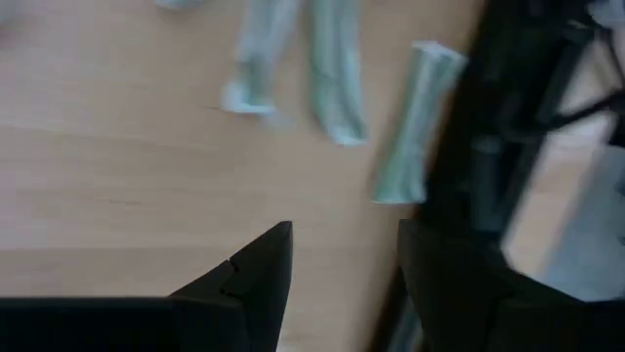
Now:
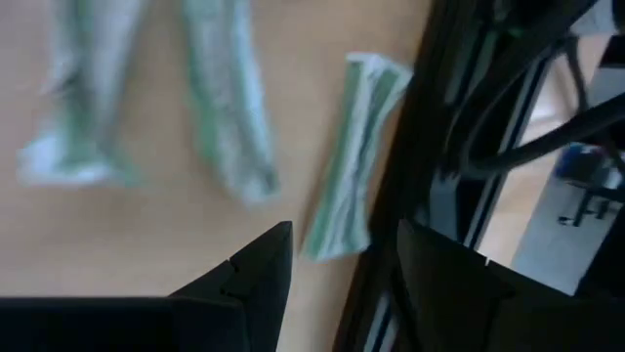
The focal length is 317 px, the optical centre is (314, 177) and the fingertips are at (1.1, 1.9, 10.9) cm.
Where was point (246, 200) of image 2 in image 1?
[340, 143]
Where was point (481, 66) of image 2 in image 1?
[521, 53]
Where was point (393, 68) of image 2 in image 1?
[447, 55]
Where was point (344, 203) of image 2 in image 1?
[403, 161]
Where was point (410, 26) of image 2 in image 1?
[463, 23]
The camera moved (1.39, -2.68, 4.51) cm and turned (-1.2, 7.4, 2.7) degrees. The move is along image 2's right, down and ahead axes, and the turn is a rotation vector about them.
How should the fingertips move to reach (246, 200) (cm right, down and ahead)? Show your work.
In image 1: (340, 143)
Lens distortion: small
With the camera's turn undone = (340, 143) rotated by (1.2, -7.4, -2.7) degrees = (297, 136)
Parallax in y = 136 - 200 = -64 px
Pixels from centre = 136 - 177 = -41 px
Depth = (focal length × move down - pixels from centre × move ahead) / parallax = (317 × (-2.68) - (-41) × 4.51) / (-64) = (-849.56 - (-184.91)) / (-64) = -664.65 / (-64) = 10.4 cm
Right of the camera = (x - centre x) × depth / focal length = (246 - 314) × 10.4 / 317 = -2.2 cm
Down from the camera = (y - centre y) × depth / focal length = (200 - 177) × 10.4 / 317 = 0.8 cm
From the fingertips = (right, down, depth) - fingertips = (-2.2, 0.8, 10.4) - (1.1, 1.9, 10.9) = (-3.3, -1.1, -0.5) cm
Between the fingers? maybe
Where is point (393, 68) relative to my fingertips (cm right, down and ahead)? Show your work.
In image 1: (447, 55)
Lens distortion: small
With the camera's turn undone = (447, 55) rotated by (1.2, -7.4, -2.7) degrees = (396, 48)
Parallax in y = 48 - 68 = -20 px
Pixels from centre = 48 - 177 = -129 px
Depth = (focal length × move down - pixels from centre × move ahead) / parallax = (317 × (-2.68) - (-129) × 4.51) / (-20) = (-849.56 - (-581.79)) / (-20) = -267.77 / (-20) = 13.4 cm
Right of the camera = (x - centre x) × depth / focal length = (393 - 314) × 13.4 / 317 = 3.3 cm
Down from the camera = (y - centre y) × depth / focal length = (68 - 177) × 13.4 / 317 = -4.6 cm
From the fingertips = (right, down, depth) - fingertips = (3.3, -4.6, 13.4) - (1.1, 1.9, 10.9) = (2.2, -6.5, 2.5) cm
Between the fingers? no
